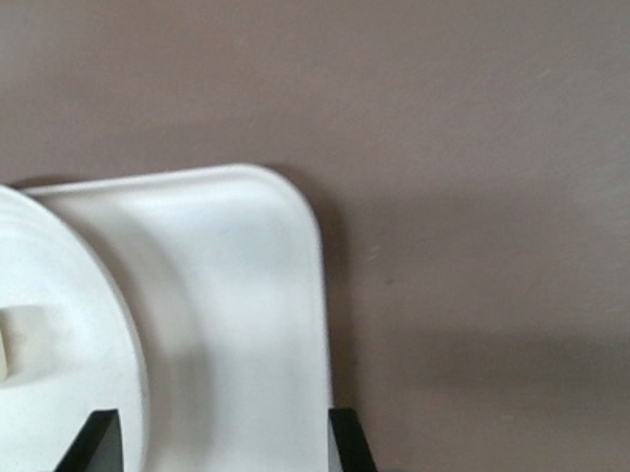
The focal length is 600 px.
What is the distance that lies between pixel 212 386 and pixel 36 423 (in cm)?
10.2

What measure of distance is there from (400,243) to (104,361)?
149mm

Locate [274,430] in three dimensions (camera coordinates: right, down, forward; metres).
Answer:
(-0.017, 0.082, 0.254)

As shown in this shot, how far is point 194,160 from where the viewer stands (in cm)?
26.2

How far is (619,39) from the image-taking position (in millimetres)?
213

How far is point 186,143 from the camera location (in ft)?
0.863

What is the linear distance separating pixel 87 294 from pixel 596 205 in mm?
218

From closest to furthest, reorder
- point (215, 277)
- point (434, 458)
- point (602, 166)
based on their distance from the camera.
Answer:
point (602, 166) → point (434, 458) → point (215, 277)

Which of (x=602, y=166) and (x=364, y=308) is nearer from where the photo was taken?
(x=602, y=166)

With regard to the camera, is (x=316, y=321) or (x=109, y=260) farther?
(x=109, y=260)

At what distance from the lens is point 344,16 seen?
9.45 inches

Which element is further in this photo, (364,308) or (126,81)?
(126,81)

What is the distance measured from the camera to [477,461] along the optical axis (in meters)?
0.233

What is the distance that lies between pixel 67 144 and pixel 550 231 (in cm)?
21.7

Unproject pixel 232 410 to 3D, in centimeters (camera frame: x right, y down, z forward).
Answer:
(-3.6, 7.6, 25.9)

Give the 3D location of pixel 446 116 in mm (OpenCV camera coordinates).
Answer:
(49, -45, 231)

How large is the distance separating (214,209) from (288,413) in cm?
9.2

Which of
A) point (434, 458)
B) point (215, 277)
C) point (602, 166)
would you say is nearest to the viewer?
point (602, 166)

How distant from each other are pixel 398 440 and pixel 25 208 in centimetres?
19.3

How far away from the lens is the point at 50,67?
0.283 meters

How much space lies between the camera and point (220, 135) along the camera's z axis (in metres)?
0.258

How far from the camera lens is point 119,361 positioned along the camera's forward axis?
0.899 feet

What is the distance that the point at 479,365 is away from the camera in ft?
0.760
